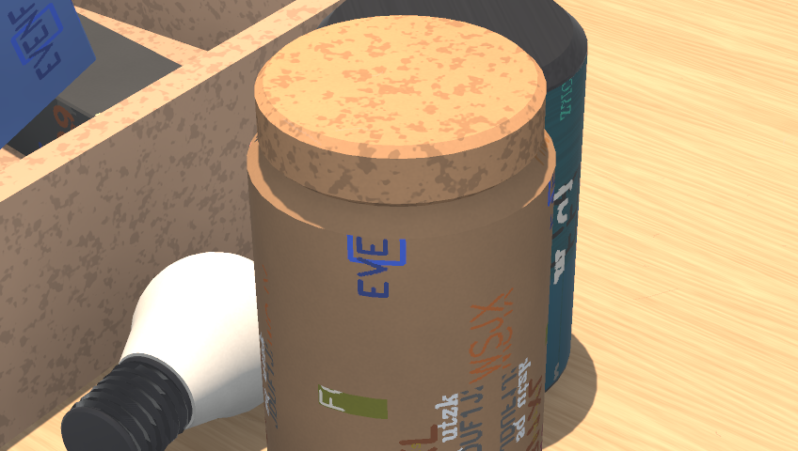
What's the depth of the jar at (x=402, y=239) in this frame?
approximately 34.6 cm
Estimate the camera's range to the bulb at (x=177, y=360).
approximately 44.2 cm
Find the depth of pixel (x=163, y=244).
approximately 50.0 cm
Please verify whether the lens is less than 20 cm from pixel (x=309, y=160). Reply YES or NO.
NO
Pixel (x=399, y=146) is less than 20 cm from camera, true? Reply YES or NO.
NO
What's the z-distance of pixel (x=604, y=57) from the camera?
approximately 66.2 cm
What is the direct line distance between the bulb at (x=177, y=360) and the jar at (x=402, y=239)?
approximately 11.8 cm
Where along the depth axis is pixel (x=160, y=275), counting from the camera?
approximately 46.4 cm
